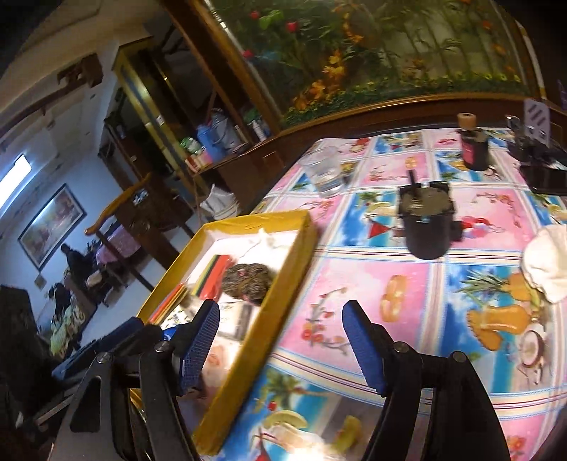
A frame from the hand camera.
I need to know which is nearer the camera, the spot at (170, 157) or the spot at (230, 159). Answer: spot at (230, 159)
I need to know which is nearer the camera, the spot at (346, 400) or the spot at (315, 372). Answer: spot at (346, 400)
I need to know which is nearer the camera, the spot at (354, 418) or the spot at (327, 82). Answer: spot at (354, 418)
